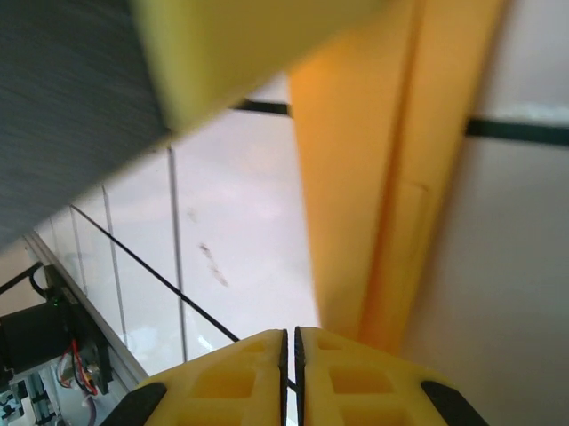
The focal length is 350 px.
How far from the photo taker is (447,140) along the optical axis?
72 millimetres

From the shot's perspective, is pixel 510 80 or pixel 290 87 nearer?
pixel 510 80

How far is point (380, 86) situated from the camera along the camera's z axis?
7.8 cm

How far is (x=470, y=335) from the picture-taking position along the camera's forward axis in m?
0.080

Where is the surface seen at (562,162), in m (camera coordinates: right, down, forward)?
(0.049, -0.010, 0.062)

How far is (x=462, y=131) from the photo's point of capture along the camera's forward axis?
0.235ft

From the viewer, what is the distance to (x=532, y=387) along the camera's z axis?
73 millimetres

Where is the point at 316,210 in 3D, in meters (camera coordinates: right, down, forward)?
(0.009, -0.002, 0.100)

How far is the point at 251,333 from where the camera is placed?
0.482 feet

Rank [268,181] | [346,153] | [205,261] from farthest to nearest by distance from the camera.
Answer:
[205,261]
[268,181]
[346,153]

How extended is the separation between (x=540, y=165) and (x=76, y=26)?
7.5 centimetres

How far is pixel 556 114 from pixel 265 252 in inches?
3.62

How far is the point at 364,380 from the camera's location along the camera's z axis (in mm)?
71

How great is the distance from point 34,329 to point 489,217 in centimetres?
43.0

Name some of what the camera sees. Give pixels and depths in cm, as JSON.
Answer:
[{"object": "creased paper", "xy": [372, 177], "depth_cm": 8.4}]

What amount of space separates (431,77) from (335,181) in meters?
0.033

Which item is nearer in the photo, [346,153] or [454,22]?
[454,22]

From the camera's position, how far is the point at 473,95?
6.9 centimetres
